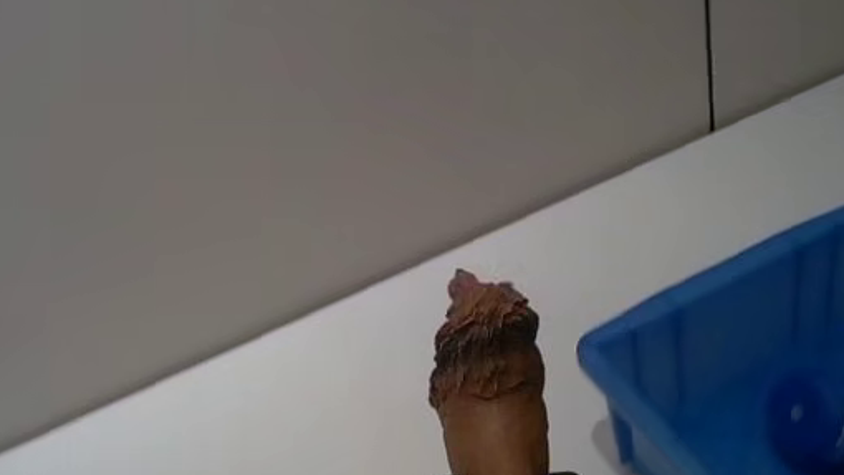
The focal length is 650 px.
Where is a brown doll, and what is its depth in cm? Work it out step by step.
Position in the image: (485, 383)
Edge pixels: (447, 453), (546, 447)
Apparent size = √((546 - 447)² + (453 - 447)²) = 99 px
True size ≈ 2.6 cm
Distance from the camera = focal length · true size / apparent size = 650 · 2.6 / 99 = 17.1 cm
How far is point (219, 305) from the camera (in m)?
0.457
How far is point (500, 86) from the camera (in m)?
0.468
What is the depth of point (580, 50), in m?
0.479
